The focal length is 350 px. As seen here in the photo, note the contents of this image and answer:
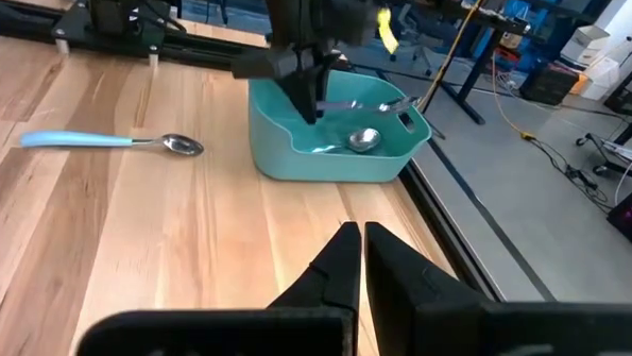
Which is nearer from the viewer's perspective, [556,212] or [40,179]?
[40,179]

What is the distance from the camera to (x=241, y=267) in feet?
0.95

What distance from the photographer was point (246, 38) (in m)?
0.66

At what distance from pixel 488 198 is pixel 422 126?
1.95 m

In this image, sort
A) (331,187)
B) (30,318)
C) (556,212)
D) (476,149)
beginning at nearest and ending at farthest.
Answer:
(30,318)
(331,187)
(556,212)
(476,149)

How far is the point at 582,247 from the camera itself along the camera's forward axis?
77.25 inches

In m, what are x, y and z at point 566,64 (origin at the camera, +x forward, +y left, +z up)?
(4.182, -3.165, 1.436)

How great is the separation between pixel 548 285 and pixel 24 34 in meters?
2.06

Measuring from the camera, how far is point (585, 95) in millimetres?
4449

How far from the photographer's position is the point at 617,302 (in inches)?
66.15

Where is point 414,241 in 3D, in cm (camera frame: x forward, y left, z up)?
(36.7, -10.7, -6.9)

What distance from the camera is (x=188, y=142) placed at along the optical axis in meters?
0.38

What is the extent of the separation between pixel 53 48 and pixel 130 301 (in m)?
0.40

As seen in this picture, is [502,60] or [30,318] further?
[502,60]

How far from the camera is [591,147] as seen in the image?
309.6 centimetres

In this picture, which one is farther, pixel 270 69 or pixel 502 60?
pixel 502 60

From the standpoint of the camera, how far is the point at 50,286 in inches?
9.45

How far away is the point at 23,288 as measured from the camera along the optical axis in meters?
0.23

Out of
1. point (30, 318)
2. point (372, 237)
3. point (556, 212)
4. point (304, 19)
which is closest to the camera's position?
point (372, 237)

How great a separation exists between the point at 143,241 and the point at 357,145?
0.28 meters

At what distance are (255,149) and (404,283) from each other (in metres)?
0.32

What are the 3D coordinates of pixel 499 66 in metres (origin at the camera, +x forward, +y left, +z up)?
(3.894, -2.135, 1.296)

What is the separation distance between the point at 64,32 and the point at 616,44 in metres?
5.76
